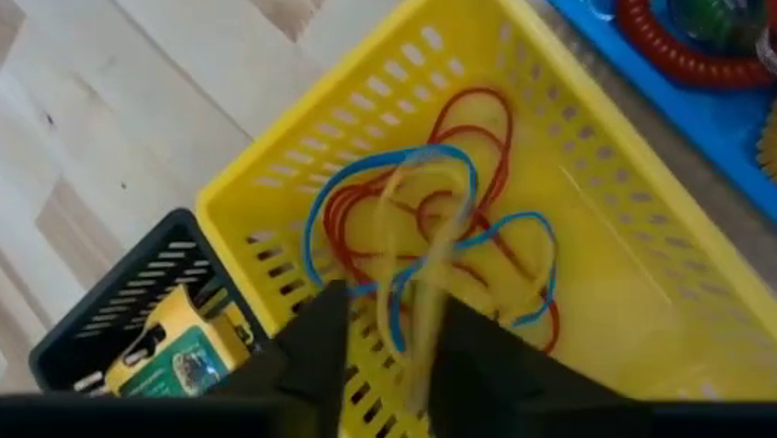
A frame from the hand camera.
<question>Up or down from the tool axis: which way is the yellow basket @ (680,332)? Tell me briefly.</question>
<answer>You'd move down.</answer>
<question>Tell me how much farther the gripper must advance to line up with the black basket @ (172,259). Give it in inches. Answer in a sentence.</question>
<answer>Looking down the gripper's axis, the fingertips are behind the black basket @ (172,259) by 2.9 in.</answer>
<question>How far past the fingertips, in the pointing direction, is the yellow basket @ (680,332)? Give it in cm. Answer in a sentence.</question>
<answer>Projected onto the approach axis, the distance from the fingertips to the yellow basket @ (680,332) comes to 3.4 cm.</answer>
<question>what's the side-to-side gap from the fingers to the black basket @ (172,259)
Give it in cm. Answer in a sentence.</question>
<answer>For the fingers to line up with the black basket @ (172,259), the hand should shift 7.4 cm left.</answer>
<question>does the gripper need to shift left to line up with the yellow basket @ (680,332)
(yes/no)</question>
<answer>no</answer>
